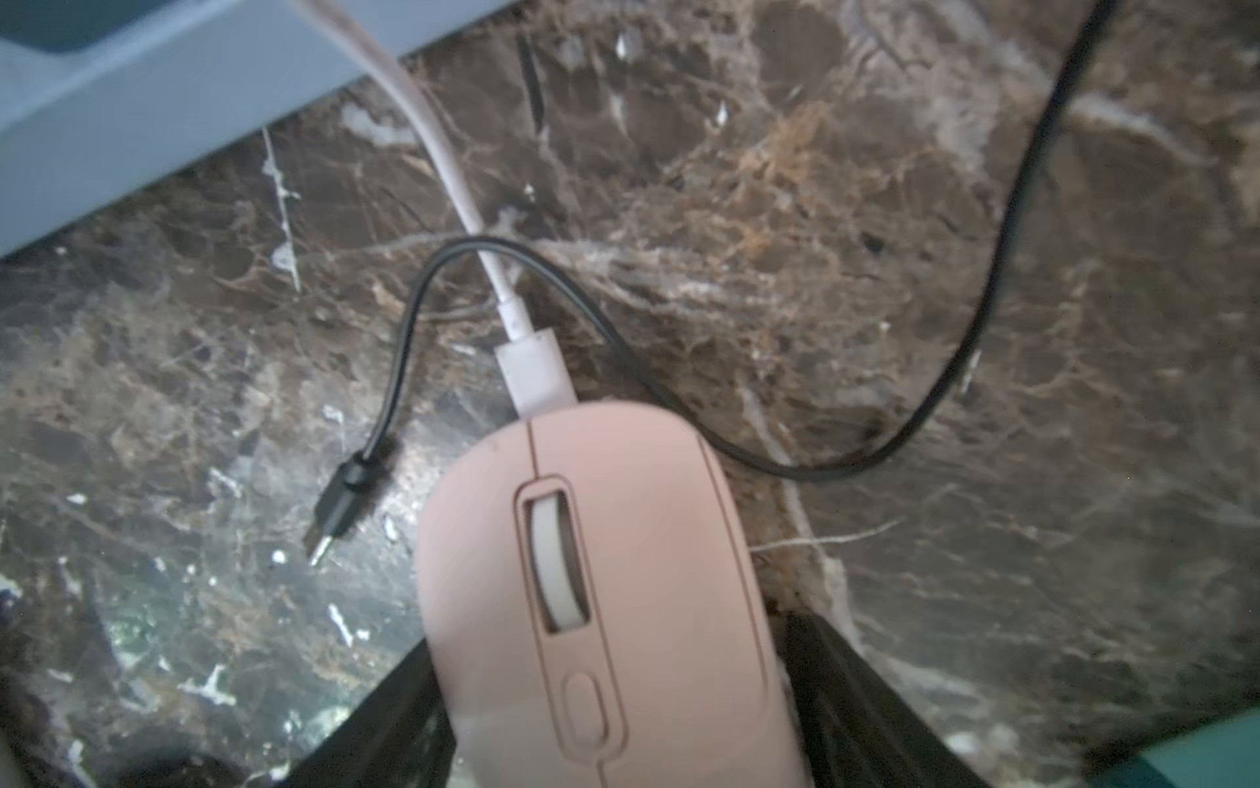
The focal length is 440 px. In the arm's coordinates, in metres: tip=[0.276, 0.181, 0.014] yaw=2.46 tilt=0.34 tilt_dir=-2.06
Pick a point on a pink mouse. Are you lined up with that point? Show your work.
Pink mouse: at (600, 601)
Where the gripper would land: (630, 642)
Offset right in the picture ≈ -0.003 m
Offset up in the picture ≈ 0.024 m
Picture right, in the arm's axes = (cos(yaw), sin(yaw)) = (cos(2.46), sin(2.46)) = (-0.777, 0.630)
Picture up, in the arm's axes = (-sin(yaw), cos(yaw)) = (-0.630, -0.777)
Move = offset right × picture right + offset up × picture up = -0.003 × (-0.777, 0.630) + 0.024 × (-0.630, -0.777) = (-0.013, -0.021) m
Goal = tip + move = (0.276, 0.181) + (-0.013, -0.021) = (0.263, 0.160) m
Length of the move = √((-0.013)² + (-0.021)²) = 0.025 m
Lined up (within 0.02 m)? 0.025 ≥ 0.02, so no
